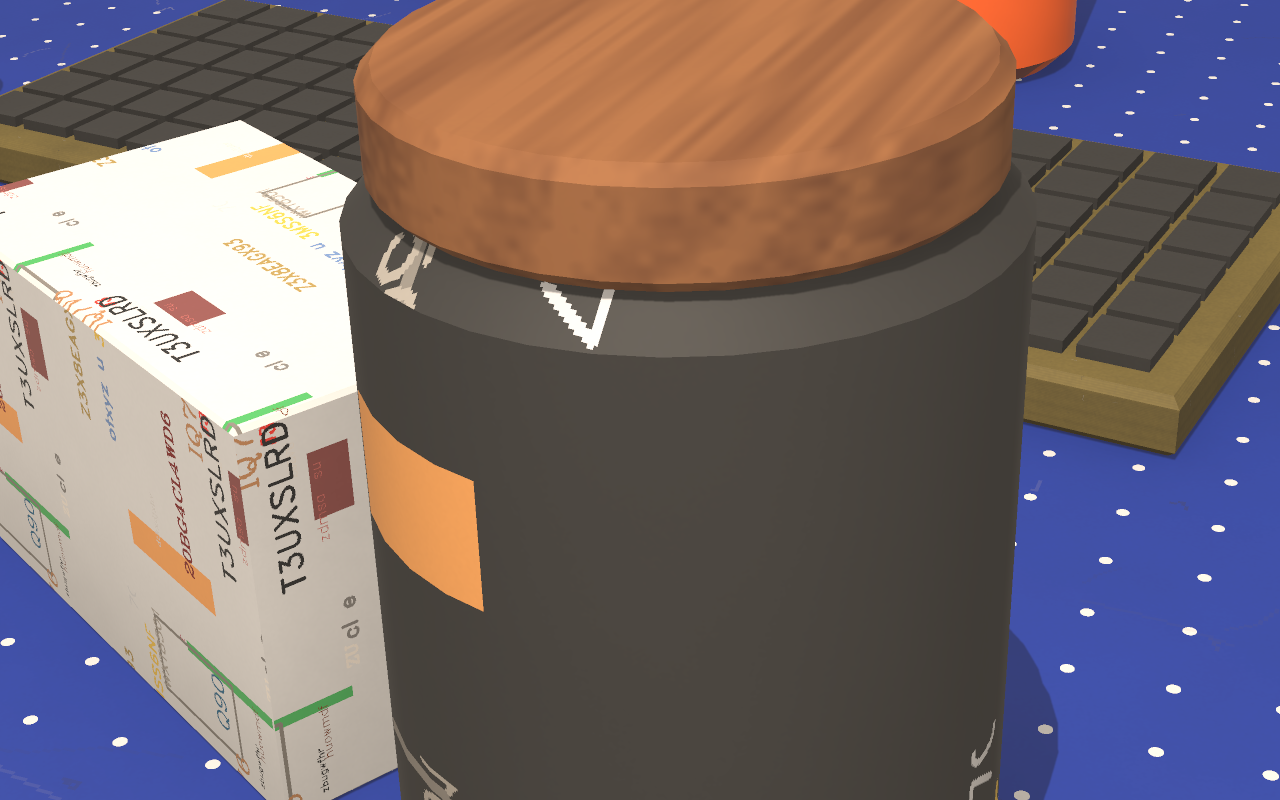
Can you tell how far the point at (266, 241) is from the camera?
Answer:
The range from the camera to the point at (266, 241) is 0.358 metres.
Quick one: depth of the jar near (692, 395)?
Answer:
The distance from the camera to the jar near (692, 395) is 0.223 metres.
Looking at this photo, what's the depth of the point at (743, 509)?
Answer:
The depth of the point at (743, 509) is 0.230 metres.
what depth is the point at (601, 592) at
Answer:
The depth at the point at (601, 592) is 0.237 metres.
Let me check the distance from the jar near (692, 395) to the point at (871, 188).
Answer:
The actual distance between the jar near (692, 395) and the point at (871, 188) is close to 0.029 metres.
